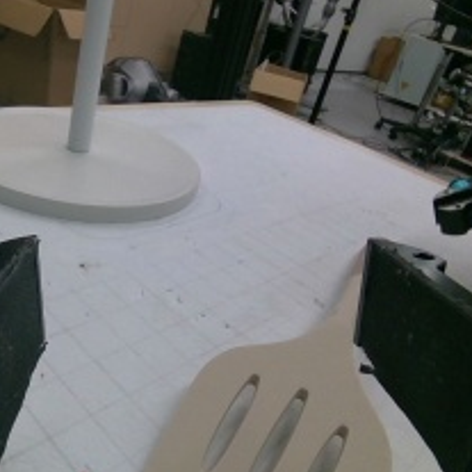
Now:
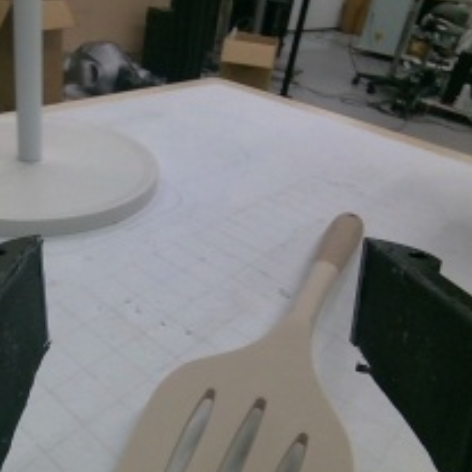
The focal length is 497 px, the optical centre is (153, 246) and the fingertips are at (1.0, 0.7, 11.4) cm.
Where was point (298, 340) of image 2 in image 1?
[337, 343]
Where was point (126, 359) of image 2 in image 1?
[168, 342]
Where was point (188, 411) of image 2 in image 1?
[231, 393]
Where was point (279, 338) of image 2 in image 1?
[316, 340]
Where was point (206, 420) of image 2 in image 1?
[249, 404]
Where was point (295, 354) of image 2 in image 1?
[333, 355]
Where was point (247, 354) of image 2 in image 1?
[287, 349]
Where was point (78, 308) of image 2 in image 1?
[122, 291]
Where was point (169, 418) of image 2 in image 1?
[213, 397]
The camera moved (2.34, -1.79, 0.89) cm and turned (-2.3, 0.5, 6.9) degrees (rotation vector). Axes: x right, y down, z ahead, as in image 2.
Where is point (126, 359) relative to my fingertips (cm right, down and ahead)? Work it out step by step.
In image 1: (168, 342)
Lens distortion: small
With the camera's turn undone = (168, 342) rotated by (2.3, -0.5, -6.9) degrees = (174, 319)
Disparity in x = 174 - 126 = 48 px
Pixels from centre = 174 - 153 = 21 px
Depth = (focal length × move right - pixels from centre × move ahead) / disparity = (497 × 2.34 - 21 × 0.89) / 48 = (1162.98 - 18.69) / 48 = 1144.29 / 48 = 23.8 cm
Right of the camera = (x - centre x) × depth / focal length = (126 - 153) × 23.8 / 497 = -1.3 cm
Down from the camera = (y - centre y) × depth / focal length = (359 - 246) × 23.8 / 497 = 5.4 cm
Offset = (right, down, depth) - fingertips = (-1.3, 5.4, 23.8) - (1.0, 0.7, 11.4) = (-2.3, 4.7, 12.4) cm
Between the fingers? no
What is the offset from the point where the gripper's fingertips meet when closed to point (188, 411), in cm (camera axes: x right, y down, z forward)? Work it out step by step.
In image 1: (231, 393)
Lens distortion: small
With the camera's turn undone = (231, 393) rotated by (2.3, -0.5, -6.9) degrees = (241, 361)
Disparity in x = 241 - 188 = 53 px
Pixels from centre = 241 - 153 = 88 px
Depth = (focal length × move right - pixels from centre × move ahead) / disparity = (497 × 2.34 - 88 × 0.89) / 53 = (1162.98 - 78.32) / 53 = 1084.66 / 53 = 20.5 cm
Right of the camera = (x - centre x) × depth / focal length = (188 - 153) × 20.5 / 497 = 1.4 cm
Down from the camera = (y - centre y) × depth / focal length = (411 - 246) × 20.5 / 497 = 6.8 cm
Offset = (right, down, depth) - fingertips = (1.4, 6.8, 20.5) - (1.0, 0.7, 11.4) = (0.4, 6.1, 9.1) cm
Between the fingers? no
